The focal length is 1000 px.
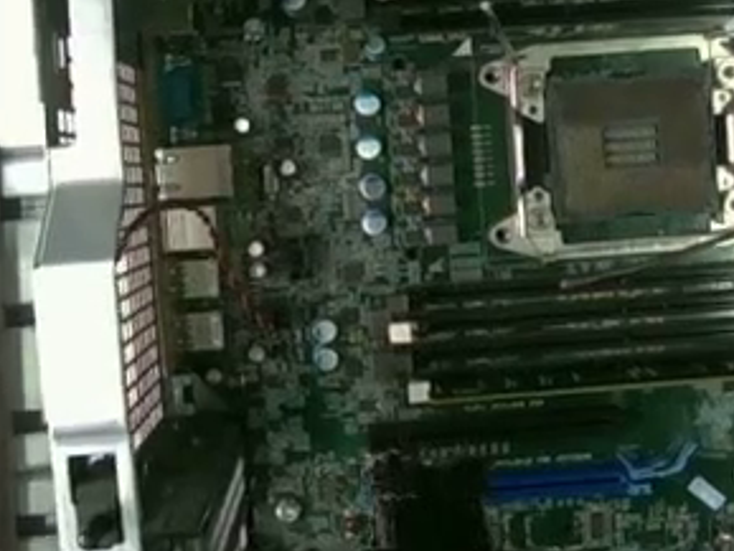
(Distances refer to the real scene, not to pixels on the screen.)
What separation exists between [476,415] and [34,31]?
209 mm

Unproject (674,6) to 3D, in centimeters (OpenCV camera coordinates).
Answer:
(10.8, -9.4, 34.4)

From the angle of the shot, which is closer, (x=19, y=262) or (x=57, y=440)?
(x=57, y=440)

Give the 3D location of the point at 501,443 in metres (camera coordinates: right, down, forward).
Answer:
(0.048, 0.059, 0.359)

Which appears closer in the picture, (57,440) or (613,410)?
(57,440)

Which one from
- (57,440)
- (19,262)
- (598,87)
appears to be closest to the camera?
(57,440)

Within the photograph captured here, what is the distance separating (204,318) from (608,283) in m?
0.141

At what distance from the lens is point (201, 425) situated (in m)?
0.334

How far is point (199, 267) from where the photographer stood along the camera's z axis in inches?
13.21

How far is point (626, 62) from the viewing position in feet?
1.137

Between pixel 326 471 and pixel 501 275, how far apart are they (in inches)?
3.66

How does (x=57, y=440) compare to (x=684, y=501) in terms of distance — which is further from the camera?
(x=684, y=501)

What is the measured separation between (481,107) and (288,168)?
71mm

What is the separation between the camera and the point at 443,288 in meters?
0.352

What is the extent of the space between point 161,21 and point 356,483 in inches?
6.81

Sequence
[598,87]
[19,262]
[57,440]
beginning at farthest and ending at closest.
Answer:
[19,262]
[598,87]
[57,440]

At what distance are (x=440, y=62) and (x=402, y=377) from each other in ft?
0.365

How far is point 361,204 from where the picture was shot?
34.9 cm

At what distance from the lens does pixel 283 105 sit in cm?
34.6

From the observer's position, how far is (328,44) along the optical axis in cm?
34.4

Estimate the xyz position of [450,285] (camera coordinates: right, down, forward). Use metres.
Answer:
(0.029, 0.003, 0.352)

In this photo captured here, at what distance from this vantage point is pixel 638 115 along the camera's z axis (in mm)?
347

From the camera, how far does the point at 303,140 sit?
1.141 ft
